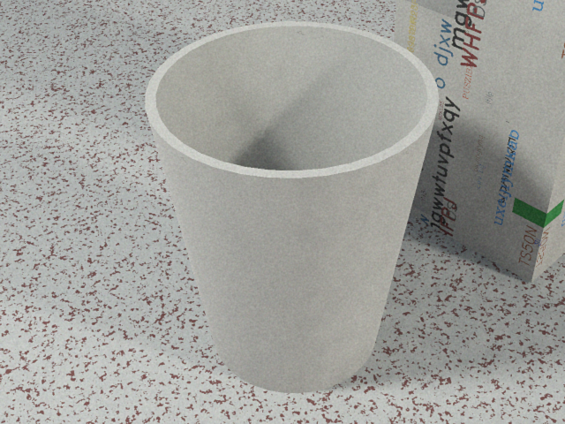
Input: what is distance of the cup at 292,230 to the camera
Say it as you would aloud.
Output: two hundred twenty-five millimetres
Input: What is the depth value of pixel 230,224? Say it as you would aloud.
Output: two hundred twenty-eight millimetres
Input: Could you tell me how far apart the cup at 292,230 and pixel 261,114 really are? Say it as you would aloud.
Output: seventy-one millimetres
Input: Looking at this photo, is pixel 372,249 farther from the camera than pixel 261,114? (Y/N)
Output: N
